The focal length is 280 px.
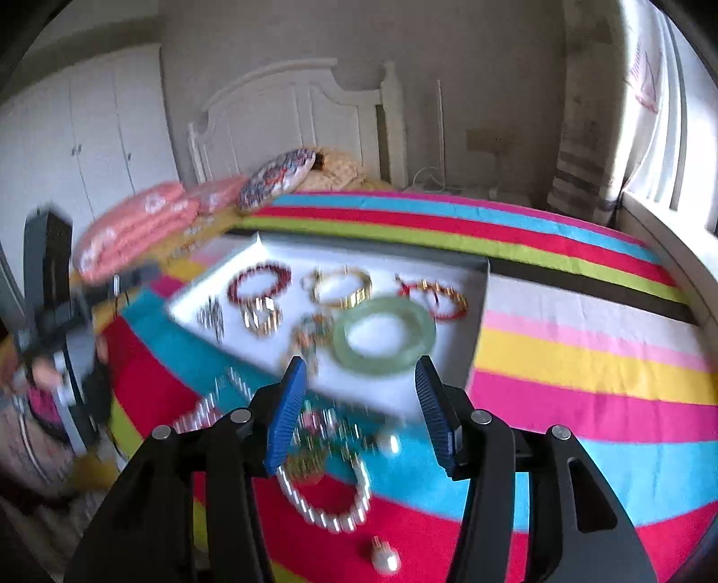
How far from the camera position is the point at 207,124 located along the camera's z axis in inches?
56.89

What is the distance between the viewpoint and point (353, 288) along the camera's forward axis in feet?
0.926

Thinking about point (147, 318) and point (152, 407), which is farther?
point (147, 318)

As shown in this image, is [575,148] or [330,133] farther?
[330,133]

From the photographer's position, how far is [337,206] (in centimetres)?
51.0

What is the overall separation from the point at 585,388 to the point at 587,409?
0.065 feet

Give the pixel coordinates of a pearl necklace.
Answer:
(326,507)

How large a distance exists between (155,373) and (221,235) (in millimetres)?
341

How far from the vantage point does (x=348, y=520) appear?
0.367ft

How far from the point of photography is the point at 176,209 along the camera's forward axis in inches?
43.61

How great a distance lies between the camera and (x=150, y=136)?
1497mm

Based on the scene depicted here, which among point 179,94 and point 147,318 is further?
point 179,94

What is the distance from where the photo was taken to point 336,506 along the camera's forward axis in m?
0.123

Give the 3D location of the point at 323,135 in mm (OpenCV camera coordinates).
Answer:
(-181, -780, 1169)

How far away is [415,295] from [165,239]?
1.309m

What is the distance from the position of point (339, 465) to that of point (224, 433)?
103 mm

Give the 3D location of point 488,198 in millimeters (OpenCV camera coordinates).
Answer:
(480, -371, 918)

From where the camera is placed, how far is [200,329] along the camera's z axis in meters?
0.257
